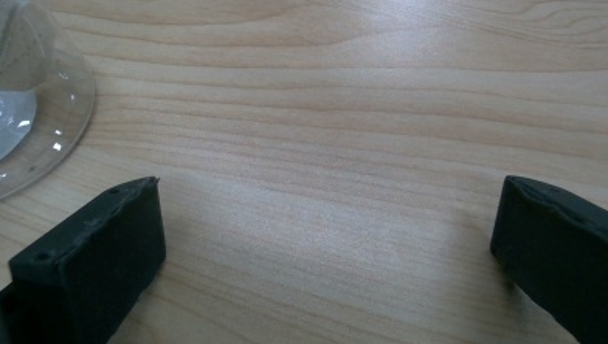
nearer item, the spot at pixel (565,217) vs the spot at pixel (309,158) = The spot at pixel (565,217).
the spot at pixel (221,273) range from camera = 9.3 centimetres.
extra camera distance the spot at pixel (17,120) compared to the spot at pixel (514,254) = 3.3 centimetres.
